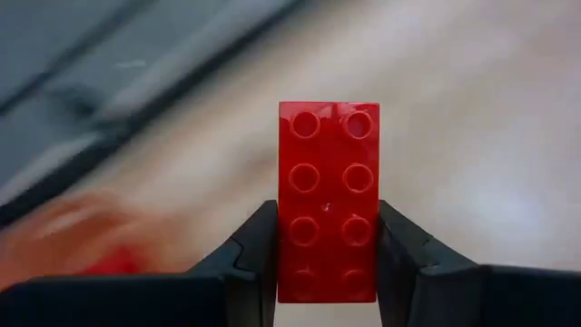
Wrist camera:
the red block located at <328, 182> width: 30 mm
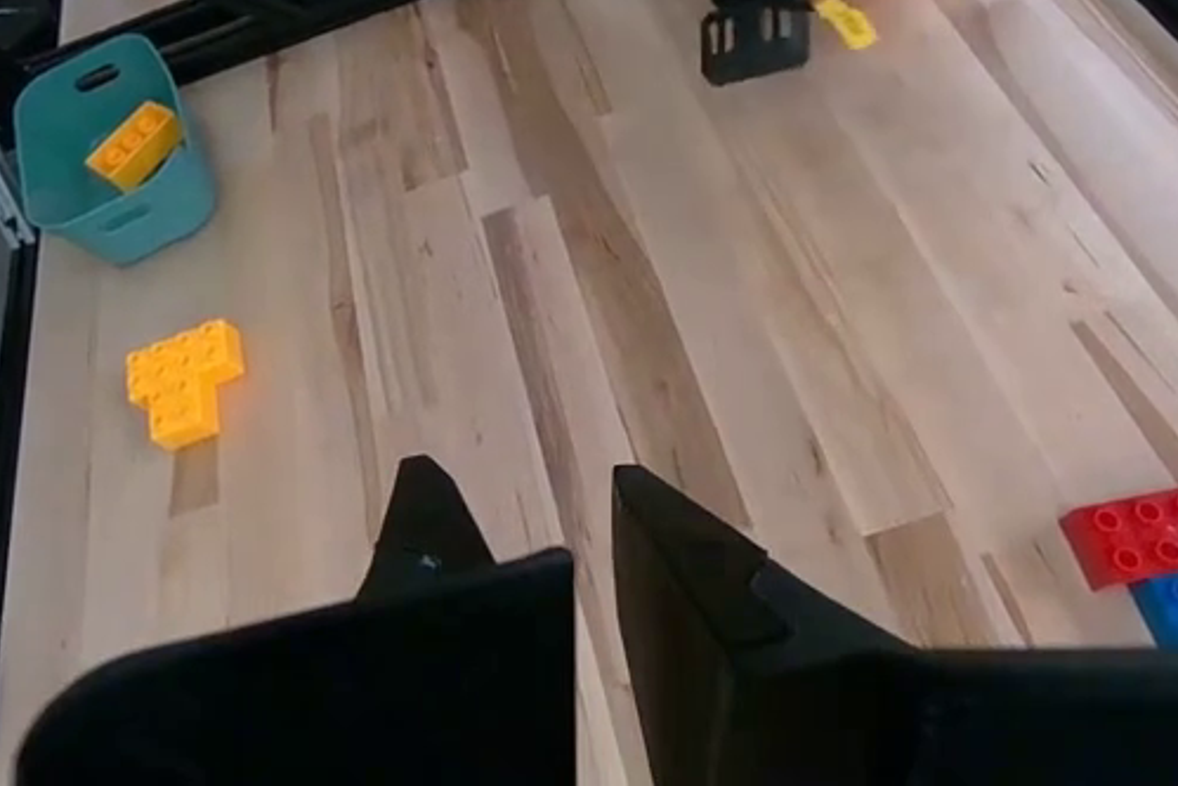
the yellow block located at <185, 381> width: 63 mm
